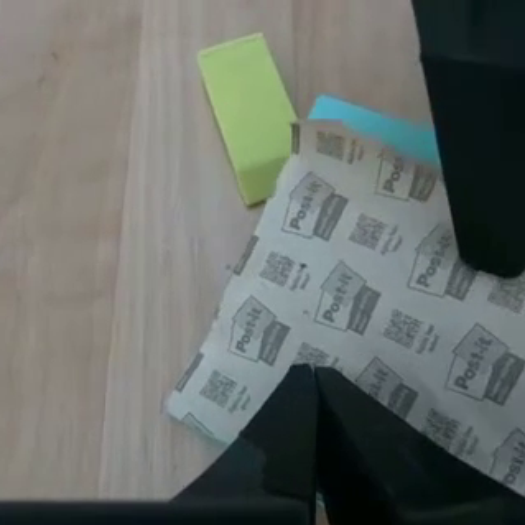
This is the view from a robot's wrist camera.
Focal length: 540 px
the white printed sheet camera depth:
95mm
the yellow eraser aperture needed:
16mm
